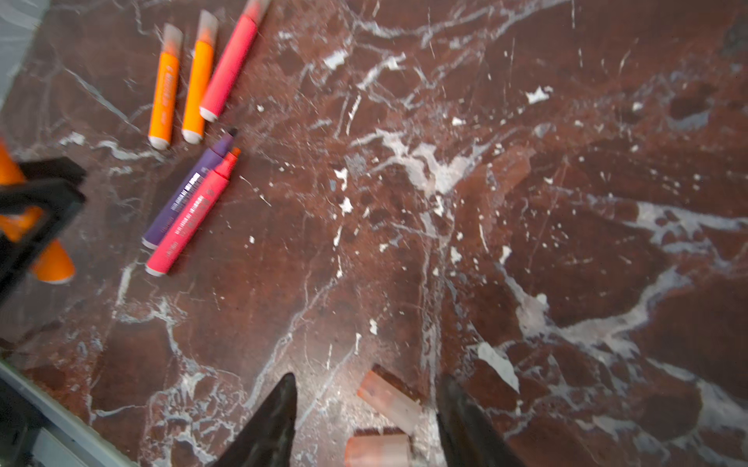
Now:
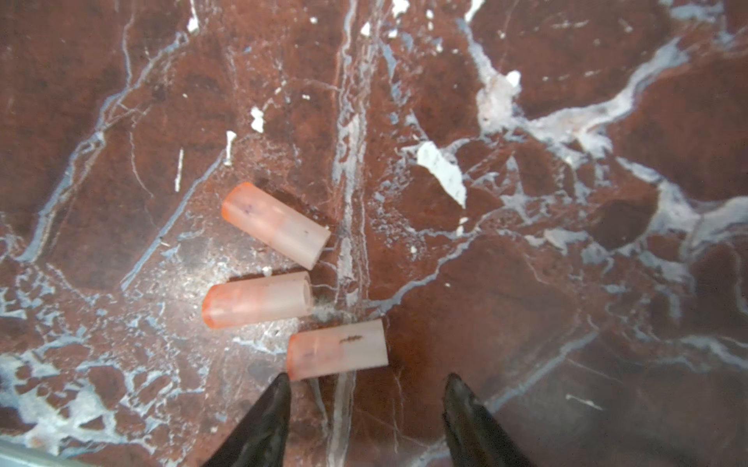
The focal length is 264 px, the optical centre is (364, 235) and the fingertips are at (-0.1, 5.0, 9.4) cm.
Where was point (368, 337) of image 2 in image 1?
out of view
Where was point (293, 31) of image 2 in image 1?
[393, 275]
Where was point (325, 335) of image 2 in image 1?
out of view
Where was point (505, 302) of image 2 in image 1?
out of view
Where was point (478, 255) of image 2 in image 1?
[536, 433]
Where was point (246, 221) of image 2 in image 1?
[370, 399]
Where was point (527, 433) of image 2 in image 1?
out of view
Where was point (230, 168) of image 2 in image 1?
[357, 356]
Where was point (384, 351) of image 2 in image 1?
out of view
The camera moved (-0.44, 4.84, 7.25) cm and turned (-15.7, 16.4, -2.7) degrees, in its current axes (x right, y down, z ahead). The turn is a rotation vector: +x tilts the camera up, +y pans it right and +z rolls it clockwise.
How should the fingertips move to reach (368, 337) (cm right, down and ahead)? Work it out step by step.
In image 1: out of view, so can't triangulate
Estimated depth ≈ 9.6 cm
Right of the camera ≈ 0.2 cm
Down from the camera ≈ 3.5 cm
Offset = (right, down, depth) - fingertips = (0.2, 3.5, 9.6) - (-0.1, 5.0, 9.4) = (0.3, -1.5, 0.2) cm
If I closed now, would that point be between the fingertips? maybe
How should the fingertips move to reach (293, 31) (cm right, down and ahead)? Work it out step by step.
In image 1: (393, 275)
Lens distortion: small, but non-square pixels can throw off triangulation
Estimated depth ≈ 9.9 cm
Right of the camera ≈ -2.7 cm
Down from the camera ≈ -7.3 cm
Offset = (right, down, depth) - fingertips = (-2.7, -7.3, 9.9) - (-0.1, 5.0, 9.4) = (-2.6, -12.3, 0.5) cm
If I closed now, would that point be between the fingertips? no
